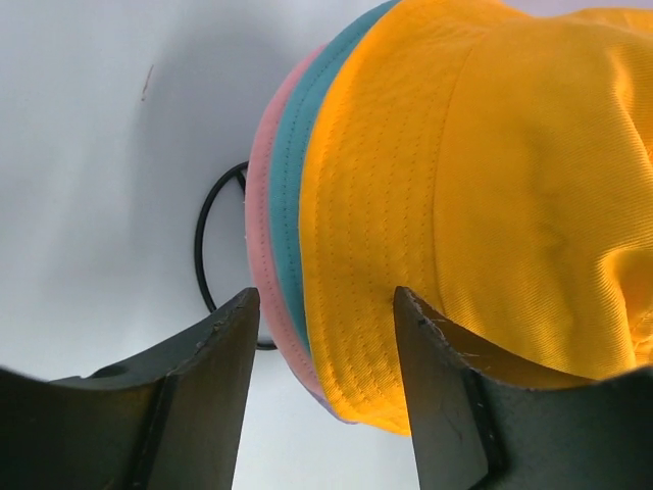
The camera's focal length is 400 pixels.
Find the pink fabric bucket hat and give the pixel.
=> x=260, y=204
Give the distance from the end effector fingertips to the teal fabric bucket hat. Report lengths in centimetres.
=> 3.8 centimetres.
